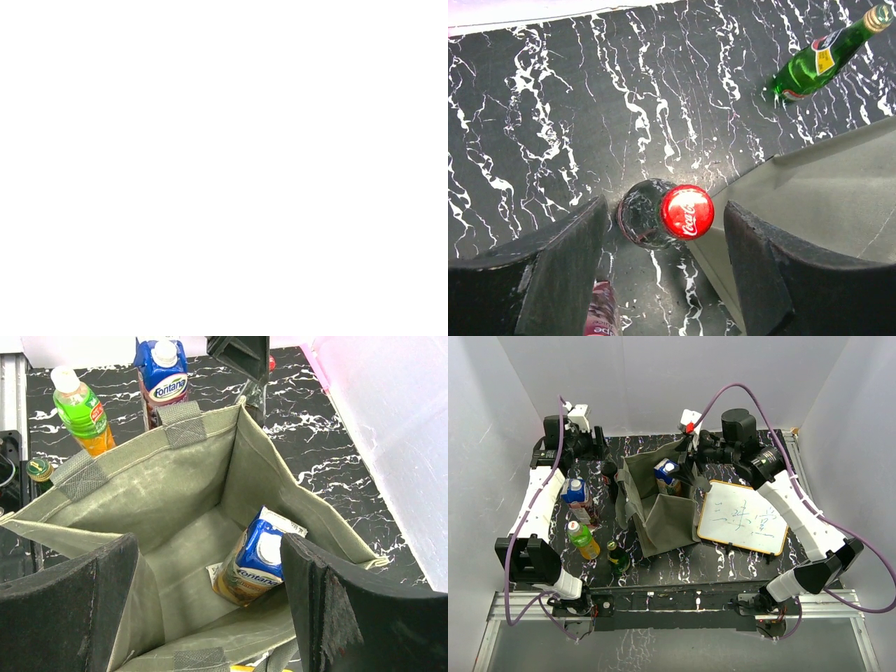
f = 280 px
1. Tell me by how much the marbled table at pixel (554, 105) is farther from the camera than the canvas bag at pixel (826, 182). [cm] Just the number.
16.9
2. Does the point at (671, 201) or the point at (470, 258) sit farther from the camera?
point at (470, 258)
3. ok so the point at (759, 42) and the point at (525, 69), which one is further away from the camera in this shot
point at (759, 42)
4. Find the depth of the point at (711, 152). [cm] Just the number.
44.4
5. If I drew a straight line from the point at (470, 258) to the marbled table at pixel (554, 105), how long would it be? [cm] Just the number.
23.6
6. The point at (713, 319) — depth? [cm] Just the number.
40.2
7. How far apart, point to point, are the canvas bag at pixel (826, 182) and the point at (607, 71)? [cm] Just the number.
34.7
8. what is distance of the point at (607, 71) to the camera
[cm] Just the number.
43.4
